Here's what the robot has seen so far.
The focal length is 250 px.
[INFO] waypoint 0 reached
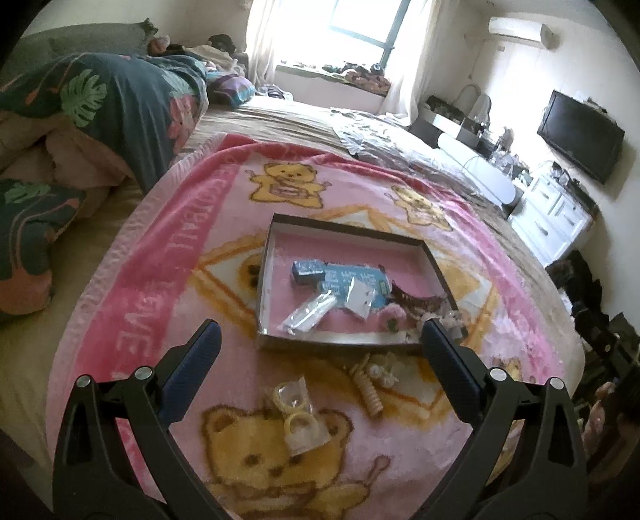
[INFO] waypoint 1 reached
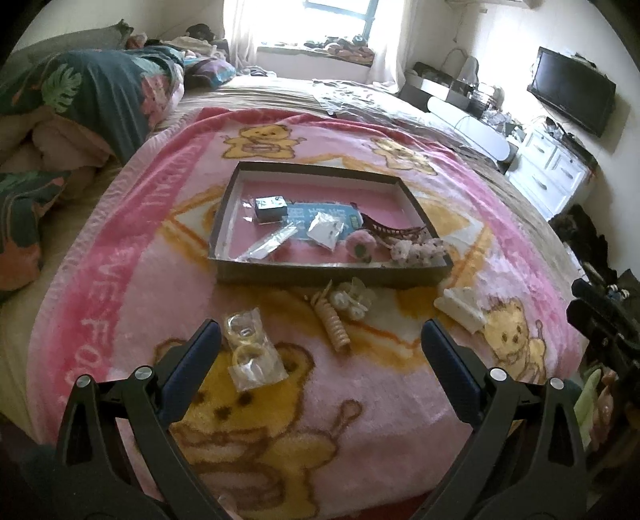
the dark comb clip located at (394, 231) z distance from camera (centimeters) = 34.2
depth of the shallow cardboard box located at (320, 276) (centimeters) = 26.3
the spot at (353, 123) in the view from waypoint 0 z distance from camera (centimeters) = 131.6
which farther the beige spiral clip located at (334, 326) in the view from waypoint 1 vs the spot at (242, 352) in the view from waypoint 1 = beige spiral clip located at (334, 326) in the view from waypoint 1
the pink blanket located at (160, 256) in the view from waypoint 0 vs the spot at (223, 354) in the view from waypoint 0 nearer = spot at (223, 354) in the view from waypoint 0
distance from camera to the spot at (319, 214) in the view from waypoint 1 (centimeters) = 35.4
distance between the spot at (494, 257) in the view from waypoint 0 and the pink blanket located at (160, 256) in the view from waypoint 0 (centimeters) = 80.3
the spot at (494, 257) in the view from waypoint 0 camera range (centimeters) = 59.2
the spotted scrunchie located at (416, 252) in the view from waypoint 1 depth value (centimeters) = 28.6
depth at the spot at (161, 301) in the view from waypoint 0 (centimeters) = 27.3
